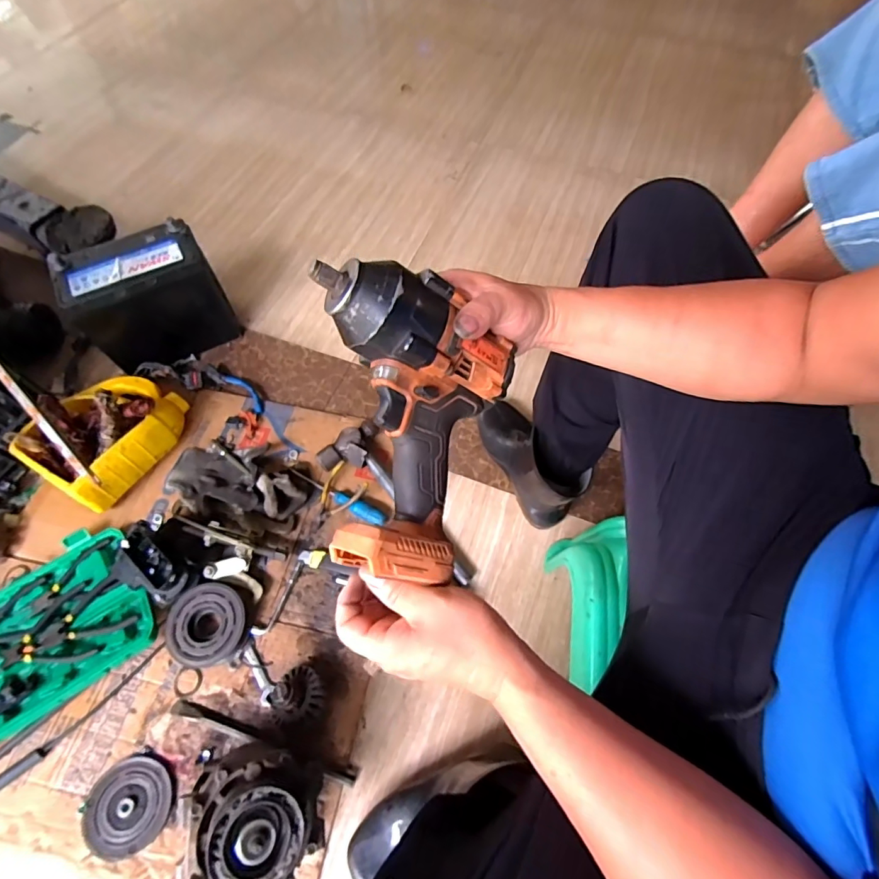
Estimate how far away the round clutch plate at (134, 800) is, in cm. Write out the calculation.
Edge pixels: (128, 757), (128, 857)
Actual size ~ 13.2 cm
Size in the image = 857 - 757 = 100 px
Focal length ~ 470 px
Distance from the camera = focal length * actual size / size in the image = 470 * 13.2 / 100 = 62.0 cm
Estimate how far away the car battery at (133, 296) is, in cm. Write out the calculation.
Edge pixels: (64, 322), (215, 276)
Actual size ~ 29.6 cm
Size in the image = sqrt((215 - 64)**2 + (322 - 276)**2) = 158 px
Distance from the camera = focal length * actual size / size in the image = 470 * 29.6 / 158 = 88.1 cm
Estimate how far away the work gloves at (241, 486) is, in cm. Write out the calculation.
Edge pixels: (173, 465), (311, 500)
Actual size ~ 24.1 cm
Size in the image = sqrt((311 - 173)**2 + (500 - 465)**2) = 142 px
Distance from the camera = focal length * actual size / size in the image = 470 * 24.1 / 142 = 79.8 cm
